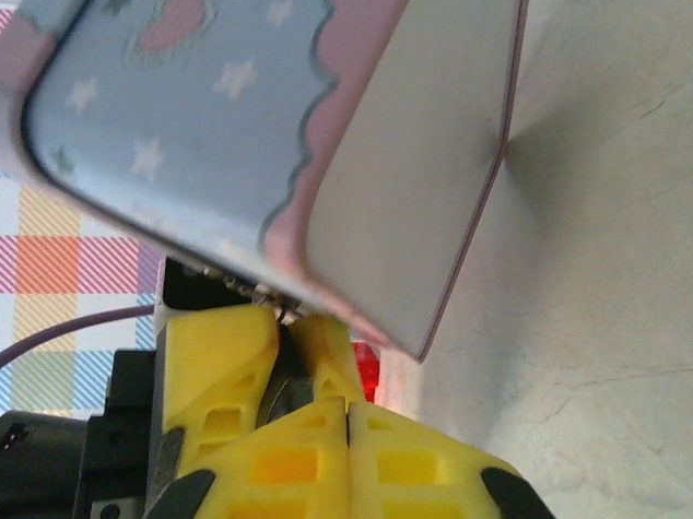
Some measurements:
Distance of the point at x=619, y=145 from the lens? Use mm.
151
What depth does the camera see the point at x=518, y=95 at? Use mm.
214
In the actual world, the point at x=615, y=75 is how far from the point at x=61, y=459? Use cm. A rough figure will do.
28
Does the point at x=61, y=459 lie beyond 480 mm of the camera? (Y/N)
N
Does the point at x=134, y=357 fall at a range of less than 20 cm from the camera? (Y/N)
Y
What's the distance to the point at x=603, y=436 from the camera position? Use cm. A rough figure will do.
16
